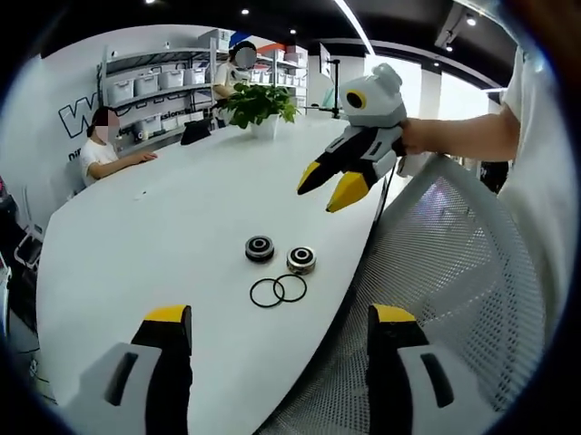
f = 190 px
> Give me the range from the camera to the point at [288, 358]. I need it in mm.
167 millimeters
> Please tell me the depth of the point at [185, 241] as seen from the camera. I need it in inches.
12.1 inches
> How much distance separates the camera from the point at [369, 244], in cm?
33.2 centimeters
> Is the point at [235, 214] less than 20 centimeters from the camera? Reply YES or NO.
NO
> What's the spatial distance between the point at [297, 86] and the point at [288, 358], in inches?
194.5 inches
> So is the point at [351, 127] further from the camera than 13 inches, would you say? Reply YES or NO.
NO
